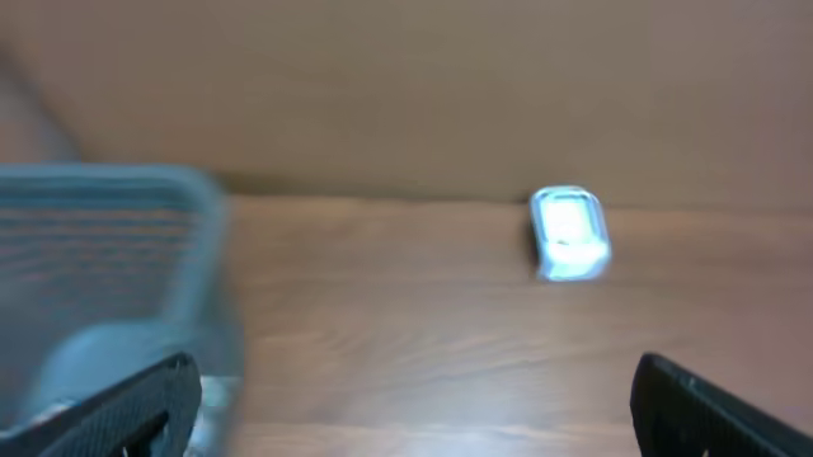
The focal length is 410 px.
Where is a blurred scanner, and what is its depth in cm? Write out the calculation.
Location: (568, 231)
Edges: (565, 186), (576, 279)
Size in the image = √((576 − 565)² + (279 − 186)²) = 94 px
Physical size ≈ 14.6 cm
Depth = focal length × physical size ÷ size in the image = 410 × 14.6 ÷ 94 = 63.7 cm
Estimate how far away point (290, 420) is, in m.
0.504
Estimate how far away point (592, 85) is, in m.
0.567
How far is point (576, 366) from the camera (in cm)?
56.7
